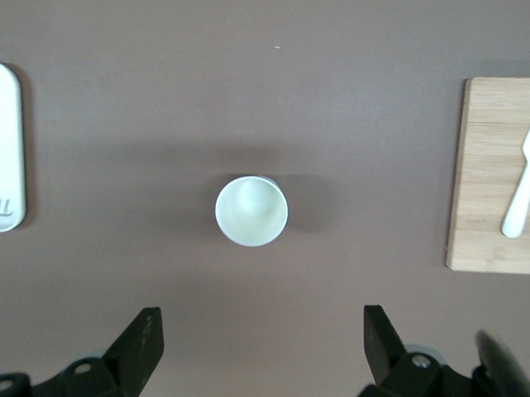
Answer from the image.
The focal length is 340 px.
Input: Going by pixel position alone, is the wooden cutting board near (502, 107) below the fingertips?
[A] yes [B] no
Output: [B]
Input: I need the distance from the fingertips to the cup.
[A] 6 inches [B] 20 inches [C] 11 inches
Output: [C]
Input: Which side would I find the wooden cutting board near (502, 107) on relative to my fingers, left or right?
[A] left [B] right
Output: [B]
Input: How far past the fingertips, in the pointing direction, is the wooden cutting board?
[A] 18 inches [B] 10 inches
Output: [B]
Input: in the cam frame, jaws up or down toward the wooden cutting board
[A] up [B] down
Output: [A]
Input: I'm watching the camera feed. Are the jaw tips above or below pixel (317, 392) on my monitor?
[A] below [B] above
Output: [B]
